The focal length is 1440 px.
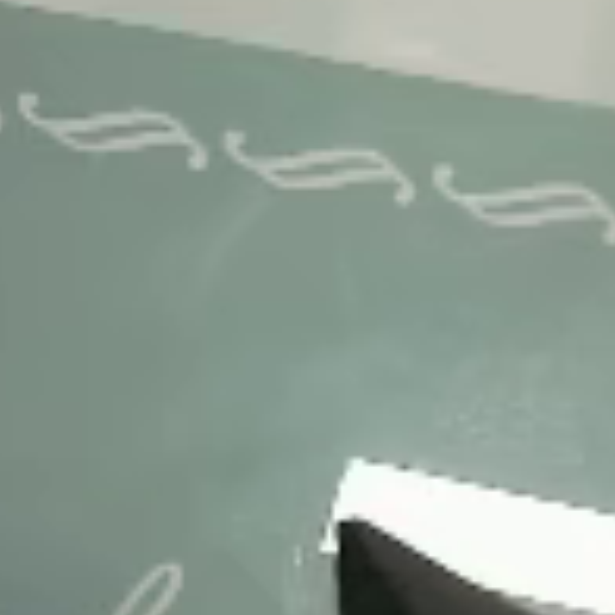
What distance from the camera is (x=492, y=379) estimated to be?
0.275 m

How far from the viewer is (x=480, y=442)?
0.282 metres

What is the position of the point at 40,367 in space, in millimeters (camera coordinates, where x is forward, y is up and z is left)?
(272, -12, 51)

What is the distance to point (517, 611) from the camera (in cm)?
16.7

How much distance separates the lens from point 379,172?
0.832 ft

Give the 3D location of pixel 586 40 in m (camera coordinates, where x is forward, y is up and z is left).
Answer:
(0.242, 0.043, -0.045)

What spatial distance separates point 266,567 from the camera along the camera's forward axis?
29.6cm

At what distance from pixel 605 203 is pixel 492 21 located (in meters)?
0.040

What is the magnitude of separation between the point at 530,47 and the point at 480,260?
0.132 ft

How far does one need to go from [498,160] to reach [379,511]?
7.7cm

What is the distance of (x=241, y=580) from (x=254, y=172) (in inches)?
3.59

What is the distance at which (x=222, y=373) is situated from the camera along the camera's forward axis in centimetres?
27.4

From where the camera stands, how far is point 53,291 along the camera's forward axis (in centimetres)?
26.4

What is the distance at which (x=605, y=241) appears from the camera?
0.857 ft

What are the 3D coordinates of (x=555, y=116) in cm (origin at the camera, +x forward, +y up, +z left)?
(24.9, 3.2, -4.1)

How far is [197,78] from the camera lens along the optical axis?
243mm

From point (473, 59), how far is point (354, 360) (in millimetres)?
61

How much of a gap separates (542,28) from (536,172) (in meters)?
0.026
